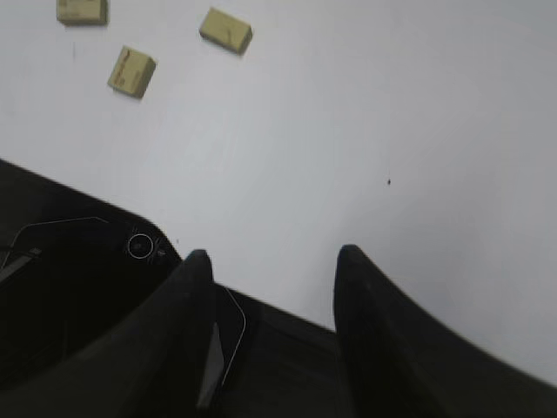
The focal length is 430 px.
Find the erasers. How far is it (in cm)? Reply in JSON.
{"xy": [132, 70], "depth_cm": 29.7}
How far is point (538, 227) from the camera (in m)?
0.30
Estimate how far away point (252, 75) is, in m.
0.31
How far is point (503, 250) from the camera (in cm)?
30.2
